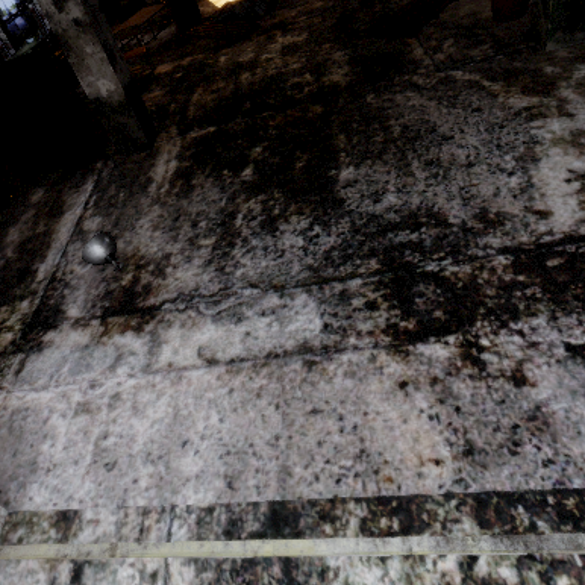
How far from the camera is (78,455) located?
12.5 feet

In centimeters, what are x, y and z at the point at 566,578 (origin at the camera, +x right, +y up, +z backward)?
(133, -140, -285)

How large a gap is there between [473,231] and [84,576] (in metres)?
4.00

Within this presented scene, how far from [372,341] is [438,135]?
2.90 m

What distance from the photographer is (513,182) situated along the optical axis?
15.8 feet

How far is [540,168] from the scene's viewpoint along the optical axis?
485 cm

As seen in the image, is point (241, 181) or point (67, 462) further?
point (241, 181)

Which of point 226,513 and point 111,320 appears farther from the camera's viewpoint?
point 111,320

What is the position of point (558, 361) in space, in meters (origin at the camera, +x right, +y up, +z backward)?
(1.72, -0.42, -3.56)

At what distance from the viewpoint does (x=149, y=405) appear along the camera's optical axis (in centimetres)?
399

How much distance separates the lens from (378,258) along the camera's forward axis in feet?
14.9

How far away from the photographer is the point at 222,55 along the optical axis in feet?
30.2

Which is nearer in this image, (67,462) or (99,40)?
(67,462)

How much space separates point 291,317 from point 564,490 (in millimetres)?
2112

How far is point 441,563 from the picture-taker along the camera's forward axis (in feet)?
9.71

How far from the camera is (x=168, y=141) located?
715 centimetres

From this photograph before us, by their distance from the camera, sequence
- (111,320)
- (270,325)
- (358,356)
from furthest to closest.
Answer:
1. (111,320)
2. (270,325)
3. (358,356)

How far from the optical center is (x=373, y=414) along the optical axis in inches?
141

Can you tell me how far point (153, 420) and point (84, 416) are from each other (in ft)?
2.22

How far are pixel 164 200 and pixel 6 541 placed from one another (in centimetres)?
394

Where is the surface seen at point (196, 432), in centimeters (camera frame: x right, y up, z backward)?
(-75, -104, -375)

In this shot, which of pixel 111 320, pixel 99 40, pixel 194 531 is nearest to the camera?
pixel 194 531

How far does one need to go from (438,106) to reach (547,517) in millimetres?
4608
